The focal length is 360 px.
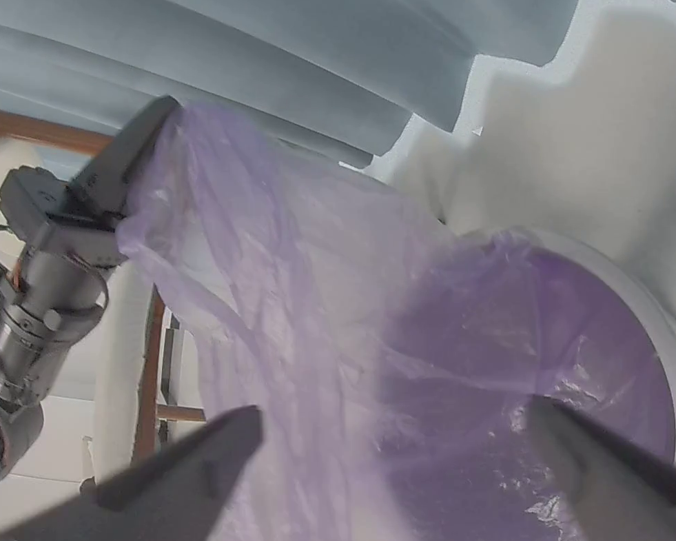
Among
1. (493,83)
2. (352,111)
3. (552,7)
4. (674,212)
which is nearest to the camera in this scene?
(674,212)

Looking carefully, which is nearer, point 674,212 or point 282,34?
point 674,212

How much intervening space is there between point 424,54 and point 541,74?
0.576ft

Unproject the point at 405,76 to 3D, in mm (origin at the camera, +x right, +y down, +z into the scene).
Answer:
(90, -276, 454)

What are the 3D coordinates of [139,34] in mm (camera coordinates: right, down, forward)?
(-300, -326, 422)

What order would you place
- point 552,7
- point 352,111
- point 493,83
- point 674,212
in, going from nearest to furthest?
point 674,212
point 552,7
point 493,83
point 352,111

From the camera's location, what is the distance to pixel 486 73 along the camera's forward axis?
19.39 inches

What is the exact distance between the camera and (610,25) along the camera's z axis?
0.988ft

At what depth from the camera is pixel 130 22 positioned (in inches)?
15.97

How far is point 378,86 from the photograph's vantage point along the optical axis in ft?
1.47

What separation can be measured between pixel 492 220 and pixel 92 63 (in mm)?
675

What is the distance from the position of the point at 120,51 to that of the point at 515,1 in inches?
21.59

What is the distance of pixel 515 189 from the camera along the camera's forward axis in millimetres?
436

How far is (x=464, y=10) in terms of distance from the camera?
37.5cm

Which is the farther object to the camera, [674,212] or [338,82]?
[338,82]

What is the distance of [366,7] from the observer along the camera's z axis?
1.292 ft

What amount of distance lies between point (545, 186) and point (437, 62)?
0.25m

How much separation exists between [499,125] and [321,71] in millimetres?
302

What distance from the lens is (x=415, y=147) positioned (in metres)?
0.64

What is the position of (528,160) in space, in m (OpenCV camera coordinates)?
(0.254, -0.146, 0.419)

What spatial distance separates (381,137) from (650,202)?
0.49m

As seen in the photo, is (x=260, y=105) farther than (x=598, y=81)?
Yes

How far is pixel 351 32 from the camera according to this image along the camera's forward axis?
15.90 inches
